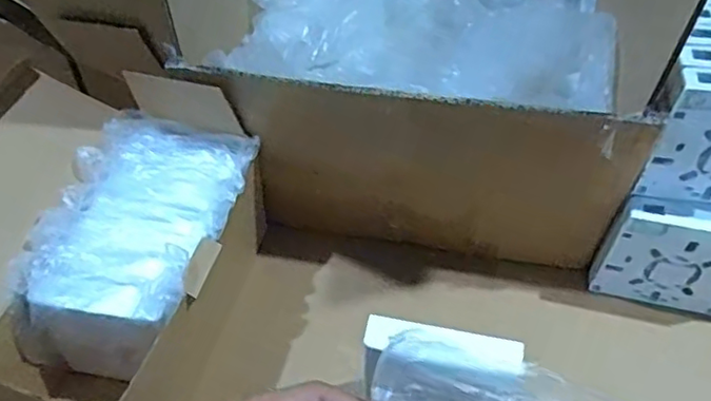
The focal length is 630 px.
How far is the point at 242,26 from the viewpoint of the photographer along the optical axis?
19.40 inches

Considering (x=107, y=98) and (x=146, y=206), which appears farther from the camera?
(x=107, y=98)

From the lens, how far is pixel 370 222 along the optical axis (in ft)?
1.588

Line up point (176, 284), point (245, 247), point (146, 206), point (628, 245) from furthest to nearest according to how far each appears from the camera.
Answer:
point (245, 247) → point (628, 245) → point (146, 206) → point (176, 284)

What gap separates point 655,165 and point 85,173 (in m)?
0.364

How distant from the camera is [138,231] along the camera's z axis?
38.7cm

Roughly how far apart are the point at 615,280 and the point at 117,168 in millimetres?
356

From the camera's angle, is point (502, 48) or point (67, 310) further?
point (502, 48)

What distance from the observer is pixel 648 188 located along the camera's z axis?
0.424 m

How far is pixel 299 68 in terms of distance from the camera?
44.8 cm

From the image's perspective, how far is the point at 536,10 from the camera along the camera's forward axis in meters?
0.496

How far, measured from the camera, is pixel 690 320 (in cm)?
46.3

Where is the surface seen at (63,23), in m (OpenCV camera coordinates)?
(-0.219, -0.132, 0.462)

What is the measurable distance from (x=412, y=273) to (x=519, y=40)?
197 mm

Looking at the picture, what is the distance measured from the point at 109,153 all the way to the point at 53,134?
73 mm

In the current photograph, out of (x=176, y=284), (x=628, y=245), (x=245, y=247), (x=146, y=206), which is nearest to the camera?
(x=176, y=284)

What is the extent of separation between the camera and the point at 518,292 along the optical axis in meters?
0.477

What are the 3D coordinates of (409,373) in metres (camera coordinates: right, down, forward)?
(0.027, 0.089, 0.324)

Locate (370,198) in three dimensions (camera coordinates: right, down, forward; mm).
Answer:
(10, -1, 472)

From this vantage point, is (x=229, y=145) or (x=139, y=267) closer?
(x=139, y=267)

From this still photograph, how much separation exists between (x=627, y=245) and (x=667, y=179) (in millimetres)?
51

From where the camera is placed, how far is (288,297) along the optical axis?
0.484 m

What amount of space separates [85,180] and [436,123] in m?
0.231
